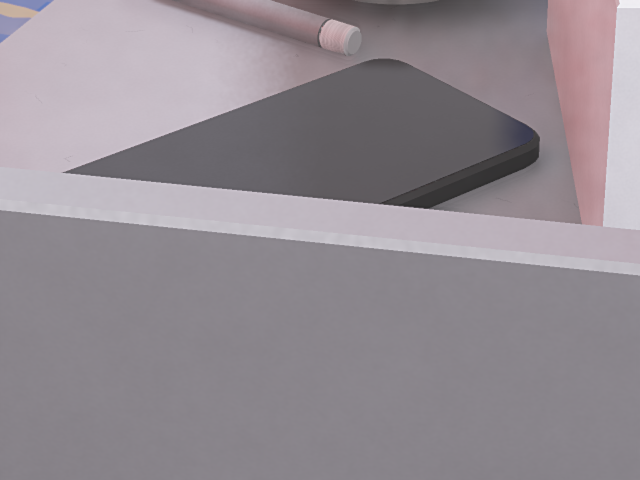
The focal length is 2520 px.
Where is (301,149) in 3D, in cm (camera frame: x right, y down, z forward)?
(-0.6, -2.7, 75.4)

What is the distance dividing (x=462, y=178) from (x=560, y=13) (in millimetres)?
82

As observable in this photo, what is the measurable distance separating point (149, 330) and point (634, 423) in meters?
0.065

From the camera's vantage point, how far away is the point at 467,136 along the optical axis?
761mm

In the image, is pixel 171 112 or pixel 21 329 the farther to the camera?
pixel 171 112

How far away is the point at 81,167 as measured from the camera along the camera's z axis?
29.30 inches

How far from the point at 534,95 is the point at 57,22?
6.55 inches

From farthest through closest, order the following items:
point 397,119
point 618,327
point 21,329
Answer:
point 397,119 > point 21,329 > point 618,327

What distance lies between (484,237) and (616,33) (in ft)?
1.125

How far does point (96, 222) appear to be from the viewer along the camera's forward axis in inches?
12.64

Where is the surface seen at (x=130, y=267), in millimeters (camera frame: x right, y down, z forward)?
(-24, 4, 326)

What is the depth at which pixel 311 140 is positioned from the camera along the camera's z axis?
2.491 feet

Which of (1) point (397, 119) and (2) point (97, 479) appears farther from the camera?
(1) point (397, 119)

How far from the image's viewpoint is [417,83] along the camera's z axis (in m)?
0.792

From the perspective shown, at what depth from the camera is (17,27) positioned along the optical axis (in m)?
2.840

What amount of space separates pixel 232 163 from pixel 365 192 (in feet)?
0.141

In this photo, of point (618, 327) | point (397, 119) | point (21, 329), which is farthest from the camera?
point (397, 119)

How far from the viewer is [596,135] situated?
2.270ft

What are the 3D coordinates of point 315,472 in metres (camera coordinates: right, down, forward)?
(-0.001, 0.032, 0.346)

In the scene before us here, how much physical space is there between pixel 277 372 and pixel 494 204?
0.413m

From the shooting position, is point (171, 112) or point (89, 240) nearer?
point (89, 240)

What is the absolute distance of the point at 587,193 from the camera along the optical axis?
715 millimetres

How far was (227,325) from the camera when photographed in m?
0.330
